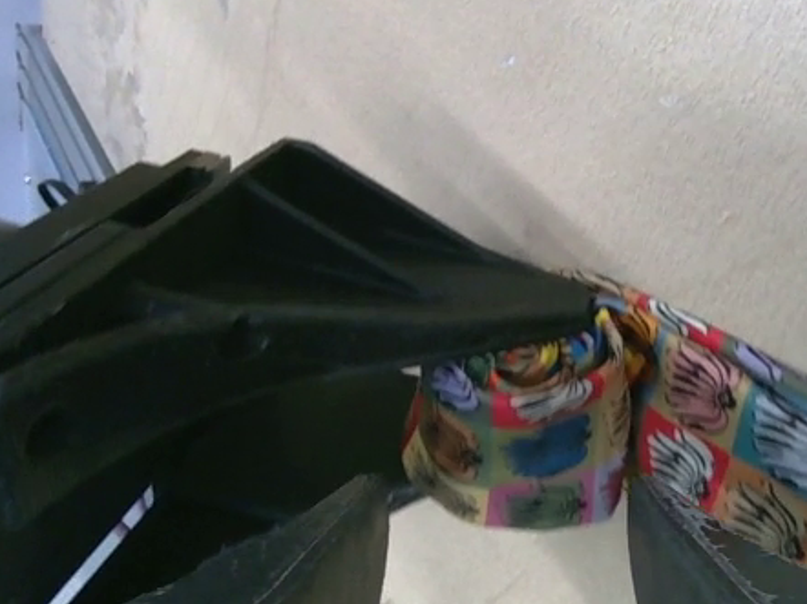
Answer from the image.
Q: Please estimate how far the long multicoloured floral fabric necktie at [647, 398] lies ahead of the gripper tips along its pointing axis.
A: approx. 29 millimeters
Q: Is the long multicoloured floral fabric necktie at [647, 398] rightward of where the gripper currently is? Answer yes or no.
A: yes
